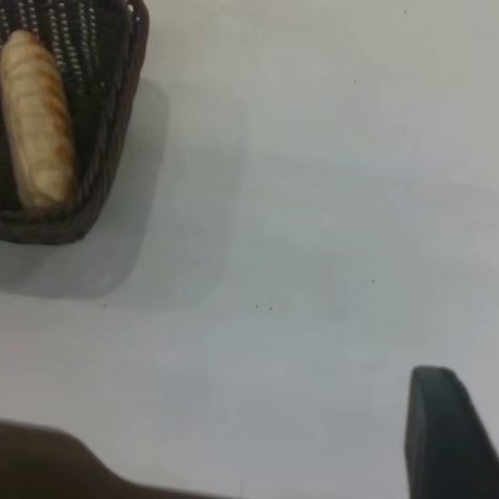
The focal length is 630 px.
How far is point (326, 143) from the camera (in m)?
0.510
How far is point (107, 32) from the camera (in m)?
0.455
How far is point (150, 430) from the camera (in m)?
0.403
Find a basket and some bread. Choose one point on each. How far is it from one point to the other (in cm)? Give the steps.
Basket: at (103, 157), depth ≈ 38.1 cm
Bread: at (35, 120), depth ≈ 40.9 cm
Offset across the image ≈ 5.7 cm
Depth offset = 40.9 − 38.1 = 2.8 cm
Total distance = √(offset across the image² + depth offset²) = √(5.7² + 2.8²) = 6.4 cm
